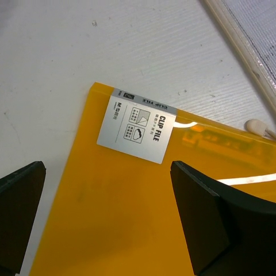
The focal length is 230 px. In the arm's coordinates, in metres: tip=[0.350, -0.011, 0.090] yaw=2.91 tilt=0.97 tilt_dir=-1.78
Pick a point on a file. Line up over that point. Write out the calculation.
File: at (160, 230)
Where the gripper would land: (113, 163)
Offset right in the picture ~ 0.049 m
Offset up in the picture ~ -0.071 m
Picture right, in the arm's axes = (cos(yaw), sin(yaw)) = (cos(2.91), sin(2.91)) = (-0.973, 0.230)
Picture up, in the arm's axes = (-sin(yaw), cos(yaw)) = (-0.230, -0.973)
Move = offset right * picture right + offset up * picture up = 0.049 * (-0.973, 0.230) + (-0.071) * (-0.230, -0.973) = (-0.031, 0.080) m
Target = tip + move = (0.350, -0.011) + (-0.031, 0.080) = (0.319, 0.069) m
Length of the move = sqrt((-0.031)**2 + 0.080**2) = 0.086 m
Lined up to begin with (within 0.02 m)? 0.086 >= 0.02, so no
